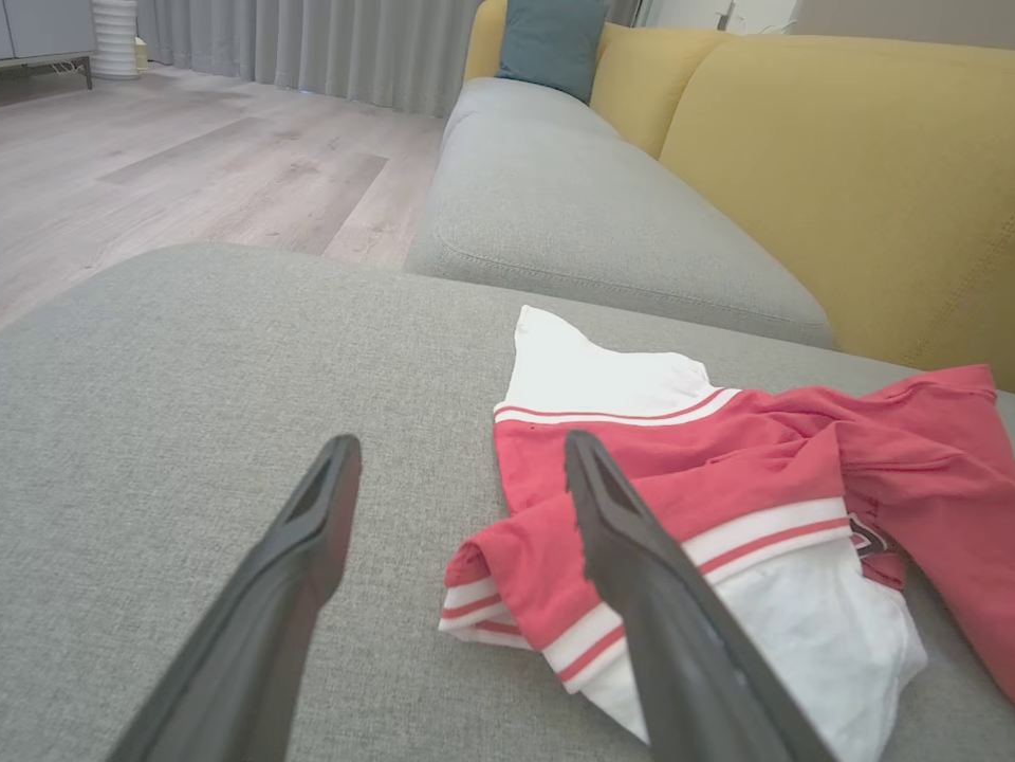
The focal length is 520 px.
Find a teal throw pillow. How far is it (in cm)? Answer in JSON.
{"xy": [551, 35], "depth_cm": 228.8}
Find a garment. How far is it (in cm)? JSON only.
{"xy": [805, 483], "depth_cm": 20.9}
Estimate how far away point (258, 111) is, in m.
2.545
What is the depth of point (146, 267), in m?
0.393
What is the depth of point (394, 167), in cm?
212.6
